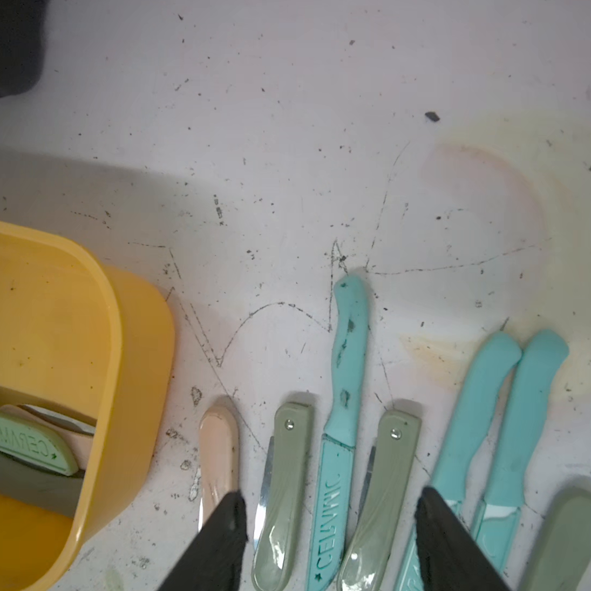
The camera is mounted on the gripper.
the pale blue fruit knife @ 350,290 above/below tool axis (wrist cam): Up by 0.005 m.
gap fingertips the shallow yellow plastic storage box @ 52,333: 0.237 m.
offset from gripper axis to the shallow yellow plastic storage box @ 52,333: Left by 0.184 m; down by 0.035 m.
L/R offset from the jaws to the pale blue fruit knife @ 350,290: Right by 0.012 m.
